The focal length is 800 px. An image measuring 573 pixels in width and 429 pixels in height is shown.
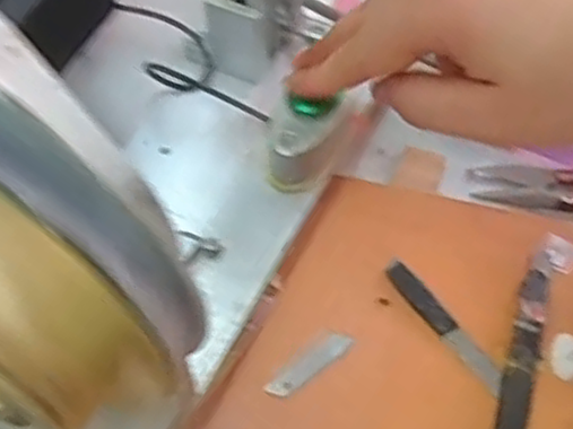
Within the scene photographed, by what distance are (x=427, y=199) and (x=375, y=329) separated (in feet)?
0.229

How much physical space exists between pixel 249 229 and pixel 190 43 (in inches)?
4.16

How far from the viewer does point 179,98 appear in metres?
0.375

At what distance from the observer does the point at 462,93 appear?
10.85 inches

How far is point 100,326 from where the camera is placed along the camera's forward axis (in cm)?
15.0

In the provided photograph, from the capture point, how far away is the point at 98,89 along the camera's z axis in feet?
1.261

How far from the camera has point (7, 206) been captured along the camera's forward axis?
0.139 m

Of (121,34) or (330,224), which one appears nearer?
(330,224)

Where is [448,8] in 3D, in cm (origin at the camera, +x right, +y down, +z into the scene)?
(5.1, -6.6, 26.4)

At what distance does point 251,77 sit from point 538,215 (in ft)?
0.481

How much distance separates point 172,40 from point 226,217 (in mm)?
106

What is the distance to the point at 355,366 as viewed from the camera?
1.074ft

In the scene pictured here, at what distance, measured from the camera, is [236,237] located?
33.8cm

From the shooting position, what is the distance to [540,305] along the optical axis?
0.335 m

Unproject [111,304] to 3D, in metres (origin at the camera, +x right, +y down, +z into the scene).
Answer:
(-0.033, 0.017, 0.151)

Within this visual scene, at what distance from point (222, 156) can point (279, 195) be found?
33 millimetres

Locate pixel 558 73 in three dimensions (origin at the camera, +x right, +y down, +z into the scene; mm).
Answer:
(84, -43, 255)

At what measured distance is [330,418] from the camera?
1.037 ft

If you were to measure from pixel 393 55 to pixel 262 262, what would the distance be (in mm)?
101

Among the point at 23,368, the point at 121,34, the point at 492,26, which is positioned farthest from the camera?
the point at 121,34

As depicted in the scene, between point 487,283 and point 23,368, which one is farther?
point 487,283

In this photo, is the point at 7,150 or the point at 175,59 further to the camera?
the point at 175,59

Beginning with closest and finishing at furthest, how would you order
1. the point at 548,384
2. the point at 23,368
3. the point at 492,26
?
the point at 23,368 → the point at 492,26 → the point at 548,384
